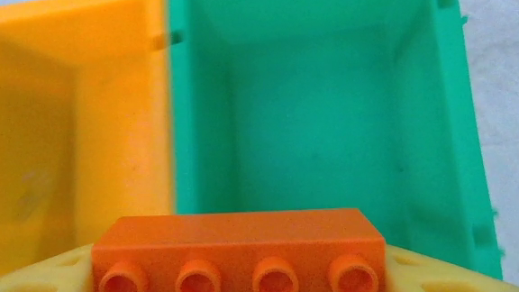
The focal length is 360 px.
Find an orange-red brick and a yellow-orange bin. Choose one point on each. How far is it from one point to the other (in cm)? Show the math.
Orange-red brick: at (238, 273), depth ≈ 7.1 cm
Yellow-orange bin: at (67, 120), depth ≈ 25.1 cm
Gap in the image plane ≈ 12.5 cm
Depth gap = 25.1 − 7.1 = 18.0 cm
Distance = √(gap in the image plane² + depth gap²) = √(12.5² + 18.0²) = 21.9 cm
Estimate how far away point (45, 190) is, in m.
0.227
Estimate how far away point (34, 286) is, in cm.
7.0
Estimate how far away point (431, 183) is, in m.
0.158
